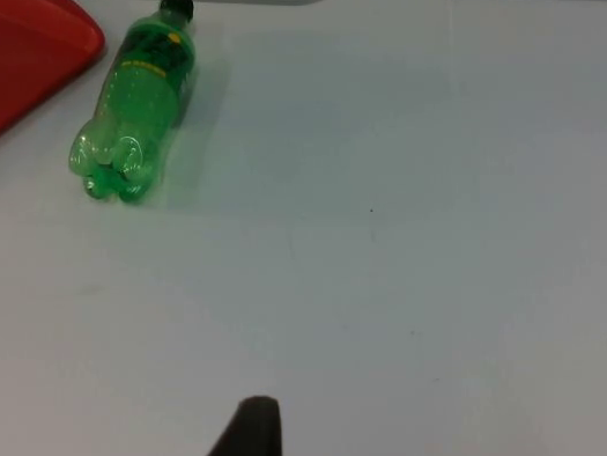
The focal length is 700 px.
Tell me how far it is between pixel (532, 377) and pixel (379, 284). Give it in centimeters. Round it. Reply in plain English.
They're about 11 cm apart.
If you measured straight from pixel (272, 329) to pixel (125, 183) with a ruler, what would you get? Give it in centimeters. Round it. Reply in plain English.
Somewhere around 16 cm.
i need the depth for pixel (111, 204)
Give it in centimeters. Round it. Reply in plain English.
That's 54 cm.
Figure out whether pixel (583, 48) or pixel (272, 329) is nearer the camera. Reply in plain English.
Pixel (272, 329) is nearer the lens.
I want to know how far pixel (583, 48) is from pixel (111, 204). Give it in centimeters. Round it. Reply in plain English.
Around 45 cm, point to point.
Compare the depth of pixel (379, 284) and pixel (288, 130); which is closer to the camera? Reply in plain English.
Pixel (379, 284) is closer to the camera.
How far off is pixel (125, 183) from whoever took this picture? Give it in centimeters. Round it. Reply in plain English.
Roughly 52 cm from the viewpoint.
